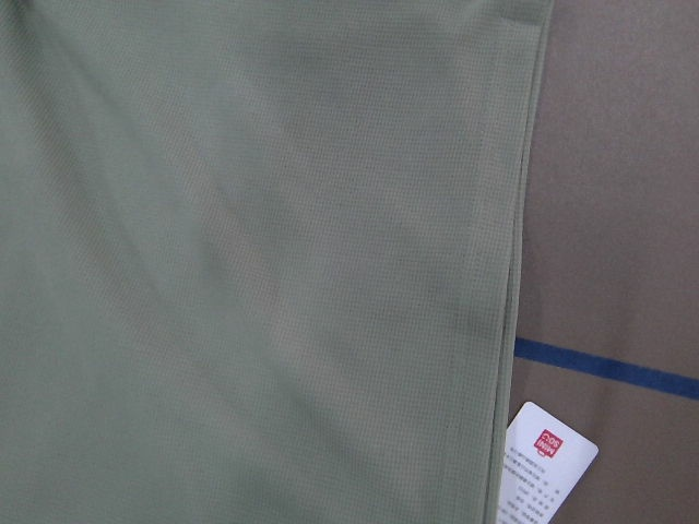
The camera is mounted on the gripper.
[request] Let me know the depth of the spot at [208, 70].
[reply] 11.8 inches.
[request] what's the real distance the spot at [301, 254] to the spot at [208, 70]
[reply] 5.0 inches.
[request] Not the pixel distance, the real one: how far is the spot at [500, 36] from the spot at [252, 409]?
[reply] 9.6 inches.
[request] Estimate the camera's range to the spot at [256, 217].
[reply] 11.2 inches.
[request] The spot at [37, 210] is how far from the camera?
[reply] 11.9 inches.
